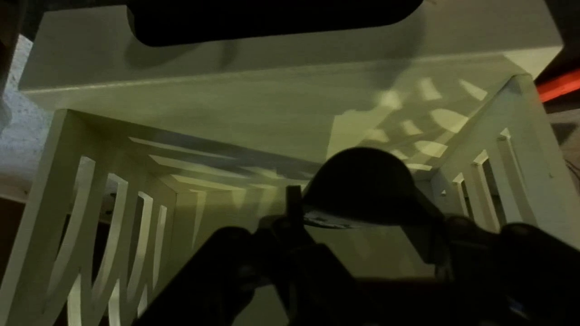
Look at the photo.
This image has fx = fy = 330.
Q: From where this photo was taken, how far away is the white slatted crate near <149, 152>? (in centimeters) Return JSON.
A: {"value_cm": 37.1}
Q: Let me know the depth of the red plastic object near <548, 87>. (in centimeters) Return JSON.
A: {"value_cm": 39.0}
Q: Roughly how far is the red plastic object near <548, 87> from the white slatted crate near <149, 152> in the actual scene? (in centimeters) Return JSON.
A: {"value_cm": 46.7}
